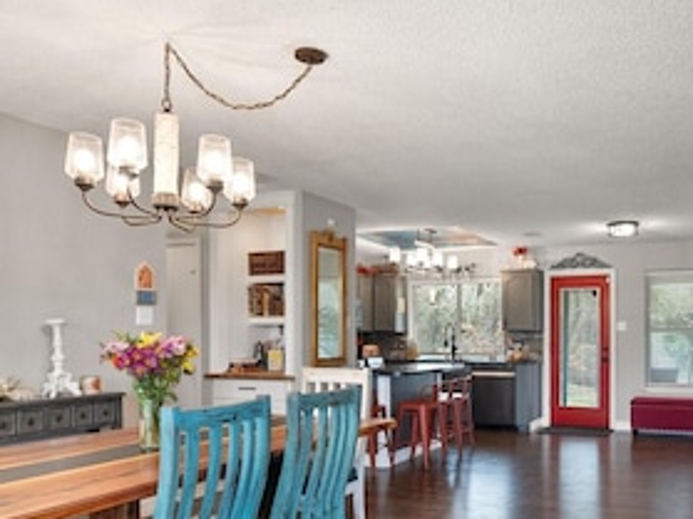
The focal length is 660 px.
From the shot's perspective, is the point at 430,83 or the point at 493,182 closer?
the point at 430,83

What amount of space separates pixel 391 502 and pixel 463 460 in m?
1.68

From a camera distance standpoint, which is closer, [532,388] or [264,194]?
[264,194]

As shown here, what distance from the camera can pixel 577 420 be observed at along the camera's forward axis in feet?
26.6

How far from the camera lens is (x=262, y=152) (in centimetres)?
457

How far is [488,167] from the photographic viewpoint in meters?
4.64

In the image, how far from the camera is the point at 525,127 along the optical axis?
3.75 m

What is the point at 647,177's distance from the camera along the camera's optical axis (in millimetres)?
4690

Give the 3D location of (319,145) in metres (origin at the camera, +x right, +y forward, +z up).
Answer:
(-0.11, 4.32, 0.68)

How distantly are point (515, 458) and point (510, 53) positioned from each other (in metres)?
4.39

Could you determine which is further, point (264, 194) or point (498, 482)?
point (264, 194)

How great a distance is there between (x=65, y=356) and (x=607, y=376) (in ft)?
20.6

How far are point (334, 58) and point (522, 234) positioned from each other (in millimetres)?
4991

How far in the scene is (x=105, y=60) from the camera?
10.6 feet

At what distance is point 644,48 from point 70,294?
11.5ft

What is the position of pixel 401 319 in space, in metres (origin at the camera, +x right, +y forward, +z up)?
(0.87, 9.52, -0.89)

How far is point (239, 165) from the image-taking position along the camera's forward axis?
2.99 metres

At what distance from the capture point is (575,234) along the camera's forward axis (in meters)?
7.44

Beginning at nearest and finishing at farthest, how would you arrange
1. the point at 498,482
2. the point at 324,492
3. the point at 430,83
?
the point at 324,492 < the point at 430,83 < the point at 498,482

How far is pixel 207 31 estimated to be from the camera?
2847mm

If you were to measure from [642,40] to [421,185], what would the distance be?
8.92 feet

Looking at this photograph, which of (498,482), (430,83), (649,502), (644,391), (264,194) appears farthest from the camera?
(644,391)

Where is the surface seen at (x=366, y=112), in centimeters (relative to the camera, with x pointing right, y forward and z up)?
(15, 368, 76)
